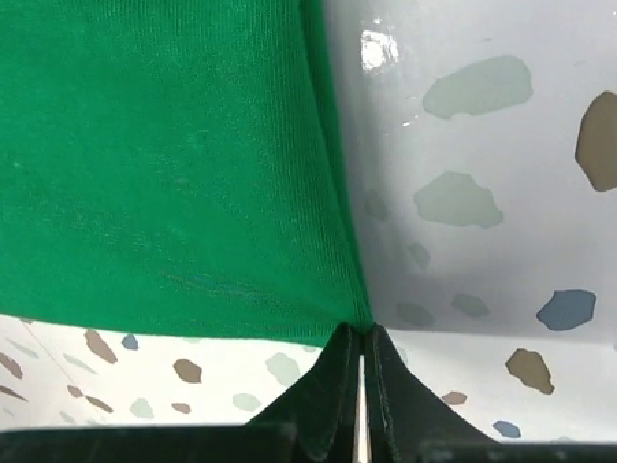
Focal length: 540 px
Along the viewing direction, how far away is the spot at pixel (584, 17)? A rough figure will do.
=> ~3 inches.
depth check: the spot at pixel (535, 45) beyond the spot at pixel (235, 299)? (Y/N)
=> N.
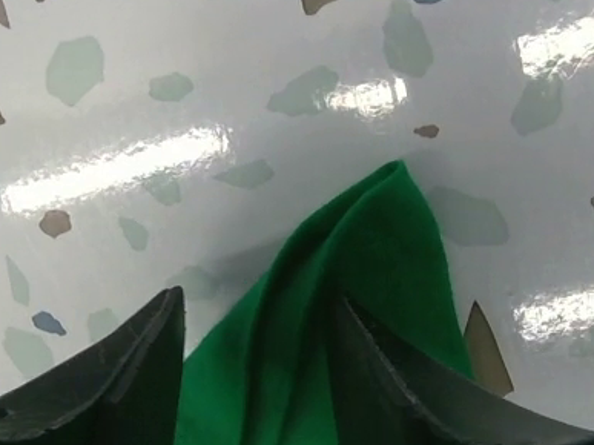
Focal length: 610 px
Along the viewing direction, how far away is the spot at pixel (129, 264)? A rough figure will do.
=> ~6 inches.
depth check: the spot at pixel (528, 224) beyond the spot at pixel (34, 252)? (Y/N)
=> N.
